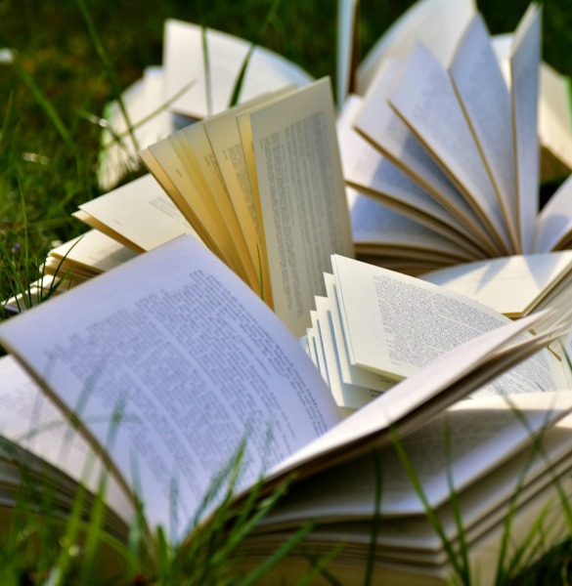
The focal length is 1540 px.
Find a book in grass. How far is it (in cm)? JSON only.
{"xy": [265, 191], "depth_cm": 87.0}
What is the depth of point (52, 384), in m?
0.679
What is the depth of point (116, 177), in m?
1.122
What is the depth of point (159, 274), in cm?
75.7
